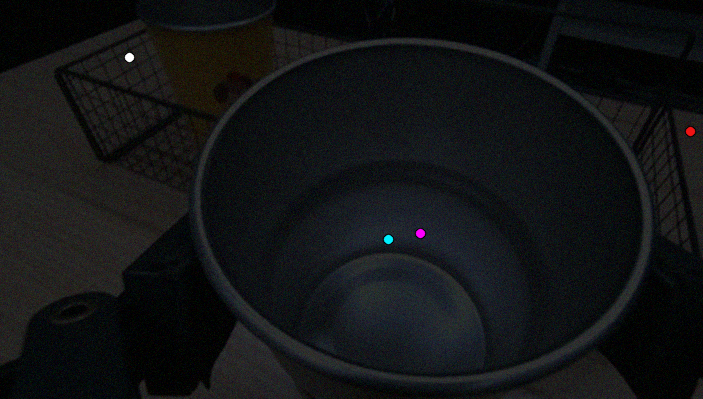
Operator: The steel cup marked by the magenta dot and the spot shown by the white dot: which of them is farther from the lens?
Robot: The spot shown by the white dot.
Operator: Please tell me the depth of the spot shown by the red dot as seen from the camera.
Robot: 36.2 centimetres.
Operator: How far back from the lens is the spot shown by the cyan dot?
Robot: 12.8 centimetres.
